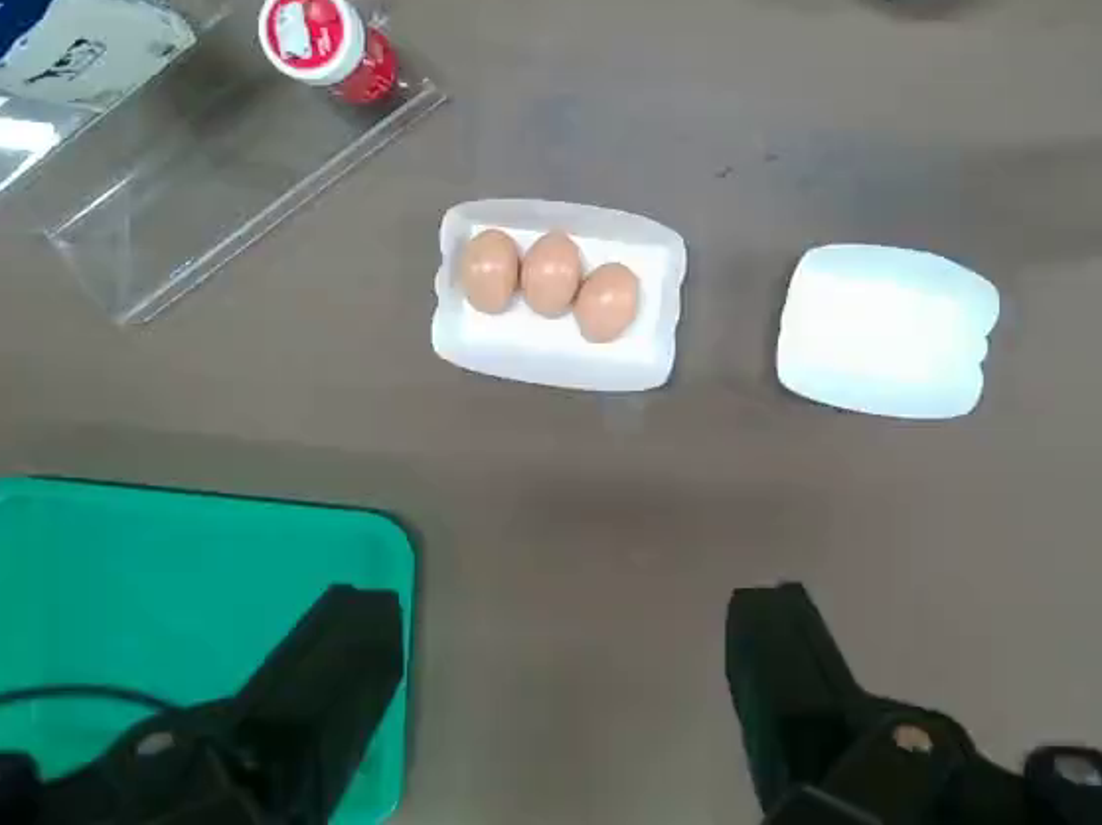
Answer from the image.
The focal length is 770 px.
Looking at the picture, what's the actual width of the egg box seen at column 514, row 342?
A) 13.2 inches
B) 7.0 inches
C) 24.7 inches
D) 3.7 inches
B
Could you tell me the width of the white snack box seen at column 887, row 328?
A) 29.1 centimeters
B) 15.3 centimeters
B
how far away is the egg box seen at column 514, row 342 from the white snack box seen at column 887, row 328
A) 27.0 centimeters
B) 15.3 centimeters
A
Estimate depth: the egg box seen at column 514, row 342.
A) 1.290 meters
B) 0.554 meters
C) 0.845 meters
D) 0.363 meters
B
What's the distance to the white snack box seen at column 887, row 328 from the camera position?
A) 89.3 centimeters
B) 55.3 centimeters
B
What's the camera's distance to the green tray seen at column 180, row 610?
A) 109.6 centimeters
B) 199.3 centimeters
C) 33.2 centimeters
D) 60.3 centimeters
D
